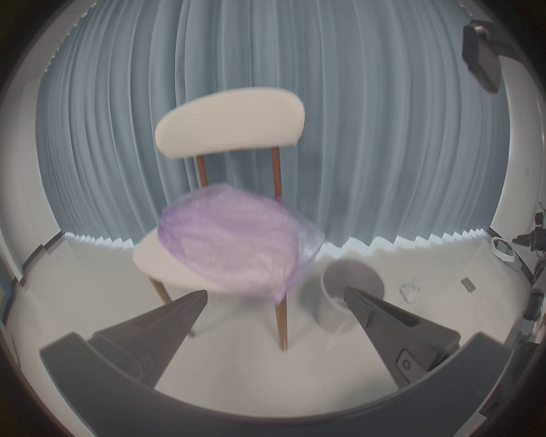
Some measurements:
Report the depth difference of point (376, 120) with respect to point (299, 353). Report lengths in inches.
4.5
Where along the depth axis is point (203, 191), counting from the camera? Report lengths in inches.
15.0
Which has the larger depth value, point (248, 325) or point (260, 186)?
point (260, 186)
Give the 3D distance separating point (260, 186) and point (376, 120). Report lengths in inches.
26.8
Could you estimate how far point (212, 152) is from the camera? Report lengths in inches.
18.2
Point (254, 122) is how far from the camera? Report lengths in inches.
15.0
